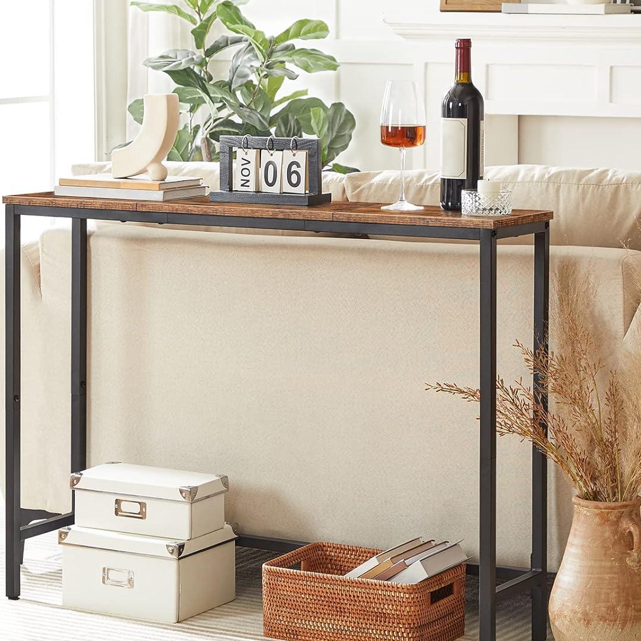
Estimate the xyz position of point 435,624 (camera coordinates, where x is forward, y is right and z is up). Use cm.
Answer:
(505, 23, -62)

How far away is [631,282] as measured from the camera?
4.92 meters

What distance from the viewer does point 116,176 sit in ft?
17.9

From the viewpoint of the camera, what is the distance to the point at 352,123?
960 cm

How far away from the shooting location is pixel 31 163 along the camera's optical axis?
9.19m

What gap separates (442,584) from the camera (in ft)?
16.5

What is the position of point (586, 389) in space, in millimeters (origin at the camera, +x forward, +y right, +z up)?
(4843, 519, -135)

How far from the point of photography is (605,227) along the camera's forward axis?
5109mm

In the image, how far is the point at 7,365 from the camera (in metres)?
5.58

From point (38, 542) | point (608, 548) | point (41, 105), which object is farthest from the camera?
point (41, 105)

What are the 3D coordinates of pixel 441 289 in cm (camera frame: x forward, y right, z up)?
(517, 25, 6)

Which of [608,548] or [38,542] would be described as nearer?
[608,548]

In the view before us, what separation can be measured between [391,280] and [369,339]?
15cm

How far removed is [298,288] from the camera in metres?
5.39

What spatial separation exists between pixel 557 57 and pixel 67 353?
357 cm

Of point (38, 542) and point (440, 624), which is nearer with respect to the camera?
point (440, 624)

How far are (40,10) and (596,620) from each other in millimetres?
5075

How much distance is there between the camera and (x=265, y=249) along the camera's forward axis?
214 inches

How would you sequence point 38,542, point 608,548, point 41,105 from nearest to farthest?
point 608,548
point 38,542
point 41,105

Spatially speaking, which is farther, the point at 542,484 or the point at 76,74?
the point at 76,74

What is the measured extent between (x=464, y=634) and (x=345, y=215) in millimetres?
979

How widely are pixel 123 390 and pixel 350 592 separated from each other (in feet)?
3.33

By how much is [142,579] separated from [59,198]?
2.80 feet
